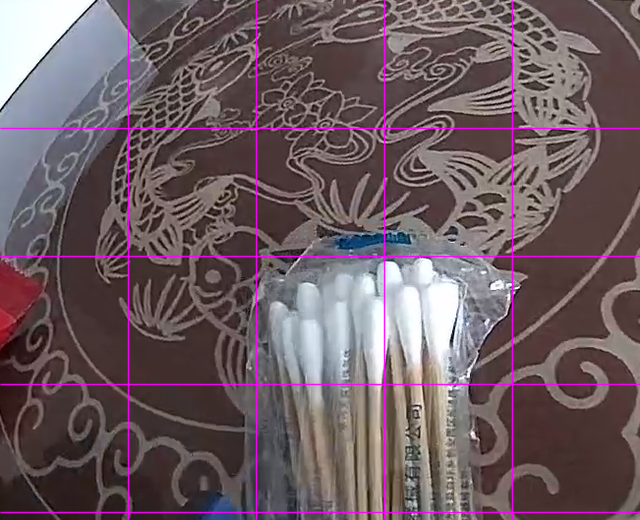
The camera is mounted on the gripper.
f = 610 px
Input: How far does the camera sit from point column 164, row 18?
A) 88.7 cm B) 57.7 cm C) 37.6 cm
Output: C
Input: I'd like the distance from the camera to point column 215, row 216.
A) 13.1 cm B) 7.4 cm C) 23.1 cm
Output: C
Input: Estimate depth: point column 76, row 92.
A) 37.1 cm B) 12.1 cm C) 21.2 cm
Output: A
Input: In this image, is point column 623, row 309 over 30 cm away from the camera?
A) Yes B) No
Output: B
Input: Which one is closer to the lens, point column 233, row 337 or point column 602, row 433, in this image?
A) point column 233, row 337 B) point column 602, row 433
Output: B
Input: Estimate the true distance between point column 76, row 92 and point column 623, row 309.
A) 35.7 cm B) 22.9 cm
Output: A
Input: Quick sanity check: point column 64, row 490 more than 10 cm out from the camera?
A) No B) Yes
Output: B
